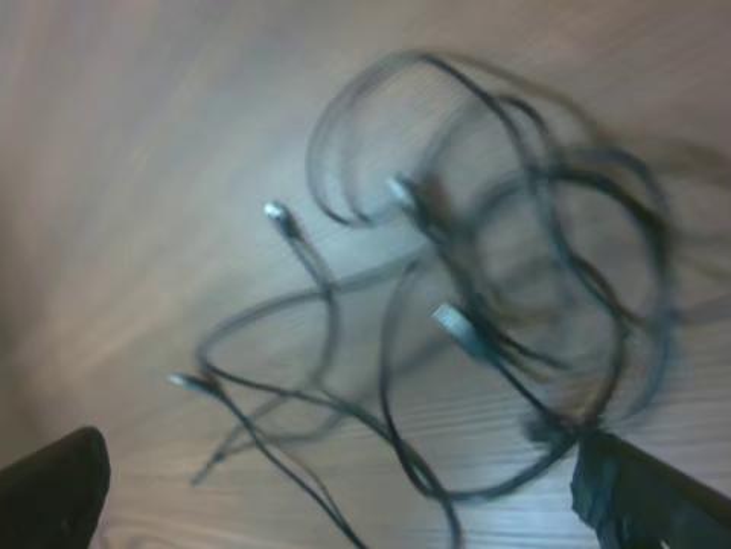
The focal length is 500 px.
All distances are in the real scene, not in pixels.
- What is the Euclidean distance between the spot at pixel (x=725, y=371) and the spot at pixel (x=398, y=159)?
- 16.8 centimetres
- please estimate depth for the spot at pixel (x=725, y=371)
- 18.7 centimetres
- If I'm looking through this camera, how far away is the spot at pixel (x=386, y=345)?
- 29.1 centimetres
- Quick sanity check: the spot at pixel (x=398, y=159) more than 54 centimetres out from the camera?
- No
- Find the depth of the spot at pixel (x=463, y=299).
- 25.1 centimetres
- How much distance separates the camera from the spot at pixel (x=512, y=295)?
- 23.5 centimetres
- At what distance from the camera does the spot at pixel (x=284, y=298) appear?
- 34.2 centimetres
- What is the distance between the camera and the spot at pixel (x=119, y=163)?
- 45.7 centimetres
